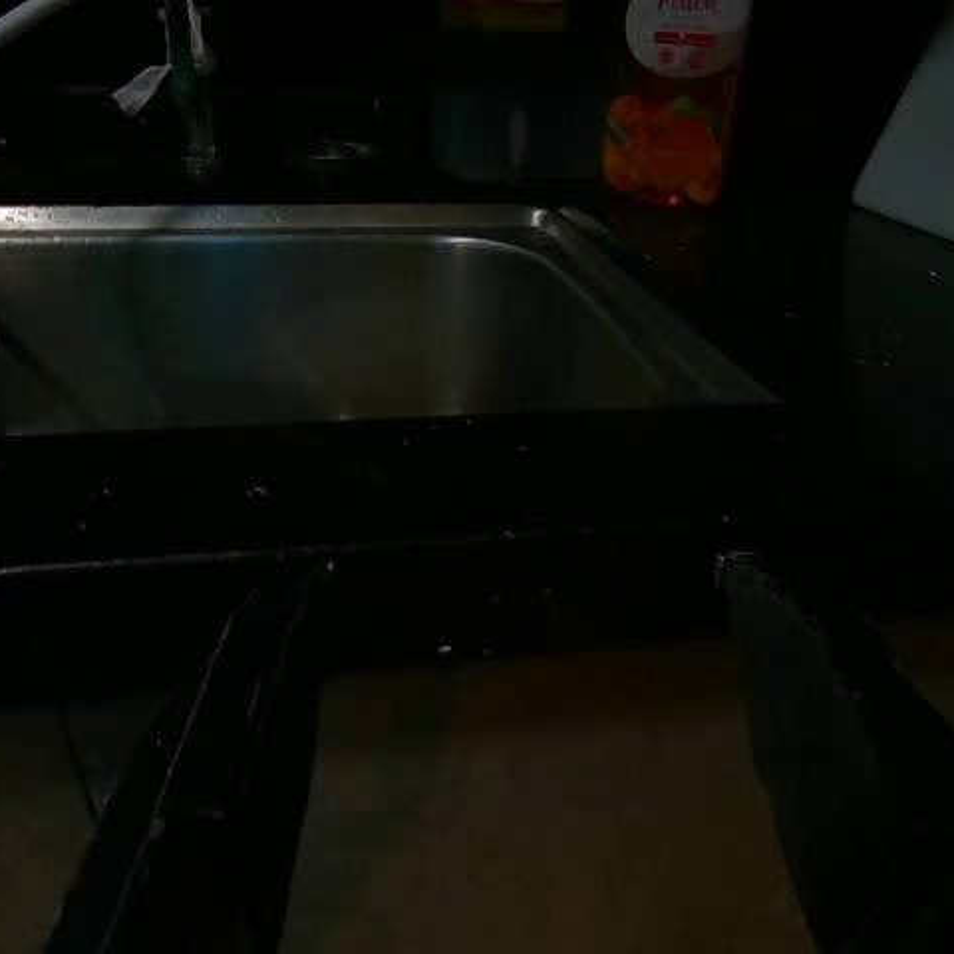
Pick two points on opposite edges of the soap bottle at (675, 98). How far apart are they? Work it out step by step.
True size ≈ 7.9 cm
Edge pixels: (620, 90), (732, 107)
Size in pixels = √((732 - 620)² + (107 - 90)²) = 113 px
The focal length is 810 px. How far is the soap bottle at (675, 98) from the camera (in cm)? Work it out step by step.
Depth = focal length · true size / size in pixels = 810 · 7.9 / 113 = 56.6 cm
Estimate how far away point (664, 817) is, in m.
0.35
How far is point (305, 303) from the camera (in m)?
0.65
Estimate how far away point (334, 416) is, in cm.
70.4
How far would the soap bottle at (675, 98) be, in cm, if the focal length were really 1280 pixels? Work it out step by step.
Depth = focal length · true size / size in pixels = 1280 · 7.9 / 113 = 89.5 cm
